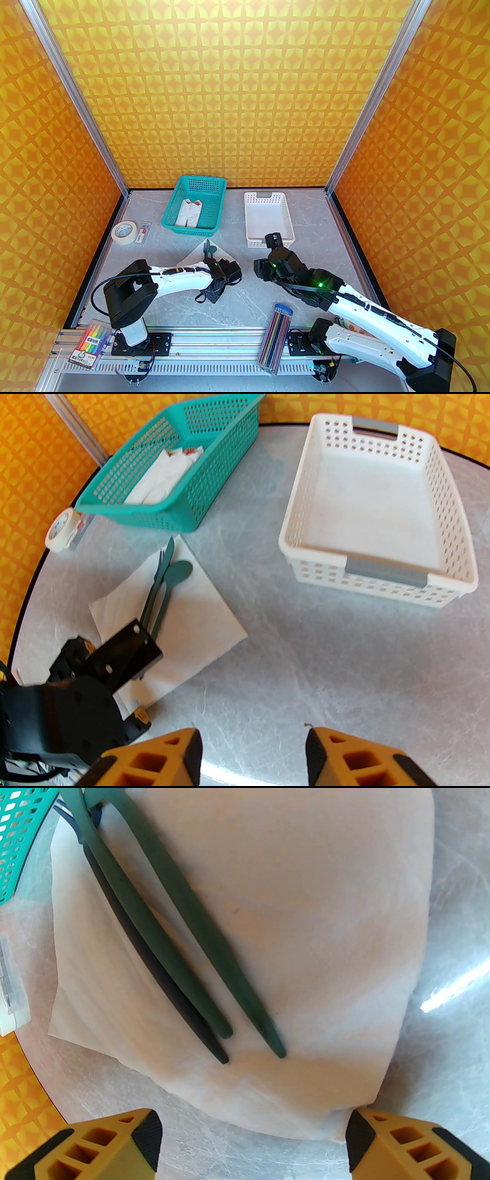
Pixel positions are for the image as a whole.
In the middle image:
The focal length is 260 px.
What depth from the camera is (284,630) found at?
0.944 ft

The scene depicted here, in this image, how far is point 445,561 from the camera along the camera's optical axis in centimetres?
24.8

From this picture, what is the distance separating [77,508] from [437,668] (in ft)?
1.901

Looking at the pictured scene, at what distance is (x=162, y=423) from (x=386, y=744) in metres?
0.701

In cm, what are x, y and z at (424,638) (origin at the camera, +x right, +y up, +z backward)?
(20.1, -3.8, -24.0)

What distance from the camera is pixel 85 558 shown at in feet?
1.449

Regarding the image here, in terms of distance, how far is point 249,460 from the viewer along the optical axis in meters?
0.417

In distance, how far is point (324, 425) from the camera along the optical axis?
0.326 meters

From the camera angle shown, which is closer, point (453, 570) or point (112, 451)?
point (453, 570)

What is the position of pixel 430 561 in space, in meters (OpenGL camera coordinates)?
(0.236, 0.056, -0.266)

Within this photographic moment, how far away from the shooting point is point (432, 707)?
20.9cm

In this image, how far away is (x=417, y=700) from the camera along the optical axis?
0.218m

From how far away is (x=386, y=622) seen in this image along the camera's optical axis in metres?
0.259

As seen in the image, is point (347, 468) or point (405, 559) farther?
point (347, 468)

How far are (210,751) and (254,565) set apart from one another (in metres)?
0.233

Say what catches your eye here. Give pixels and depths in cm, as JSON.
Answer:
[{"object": "table", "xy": [306, 662], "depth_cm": 26.8}, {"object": "teal basket", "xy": [215, 489], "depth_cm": 37.3}]

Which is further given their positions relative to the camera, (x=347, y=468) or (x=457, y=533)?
(x=347, y=468)

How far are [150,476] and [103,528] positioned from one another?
0.489ft
